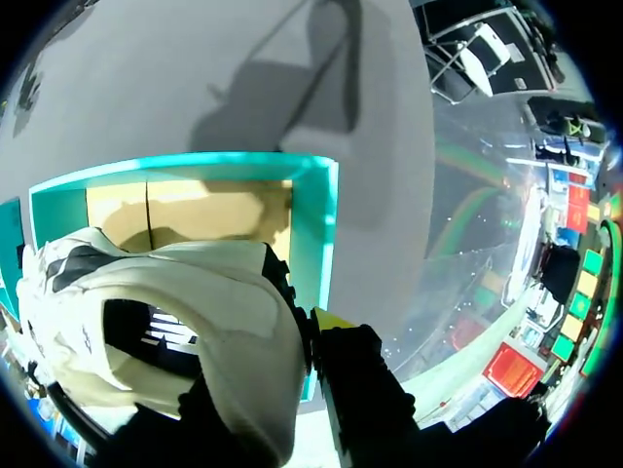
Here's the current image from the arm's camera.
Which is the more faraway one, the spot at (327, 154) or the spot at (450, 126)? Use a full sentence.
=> Of the spot at (327, 154) and the spot at (450, 126), the one with the larger depth is the spot at (450, 126).
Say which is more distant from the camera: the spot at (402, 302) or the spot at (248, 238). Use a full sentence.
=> Comparing how far the spot at (402, 302) and the spot at (248, 238) are from the camera, the farther is the spot at (402, 302).
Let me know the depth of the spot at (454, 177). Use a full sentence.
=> The depth of the spot at (454, 177) is 1.291 m.
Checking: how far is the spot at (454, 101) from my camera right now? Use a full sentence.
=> Relative to the camera, the spot at (454, 101) sits at a depth of 1.125 m.
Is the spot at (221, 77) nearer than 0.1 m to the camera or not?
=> no
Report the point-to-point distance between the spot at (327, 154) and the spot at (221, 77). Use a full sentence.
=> From the spot at (327, 154) to the spot at (221, 77) it is 0.201 m.
